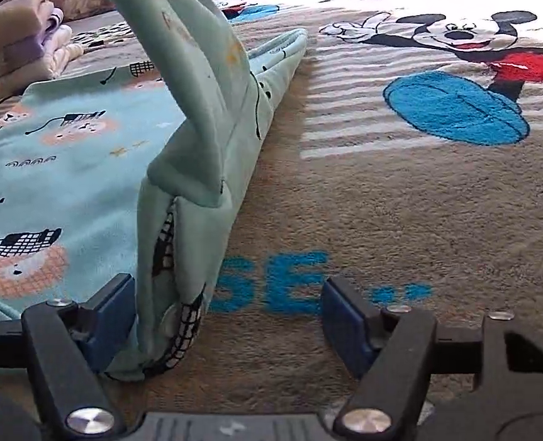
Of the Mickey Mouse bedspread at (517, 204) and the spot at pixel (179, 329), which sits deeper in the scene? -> Mickey Mouse bedspread at (517, 204)
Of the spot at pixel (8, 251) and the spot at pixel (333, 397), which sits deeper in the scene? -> spot at pixel (8, 251)
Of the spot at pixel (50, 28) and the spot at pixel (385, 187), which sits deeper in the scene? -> spot at pixel (50, 28)
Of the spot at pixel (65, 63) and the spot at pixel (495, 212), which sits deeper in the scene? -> spot at pixel (65, 63)
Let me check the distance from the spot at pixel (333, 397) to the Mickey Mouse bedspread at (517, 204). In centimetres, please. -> 11.8
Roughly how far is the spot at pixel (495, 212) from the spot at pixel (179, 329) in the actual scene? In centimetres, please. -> 13.7
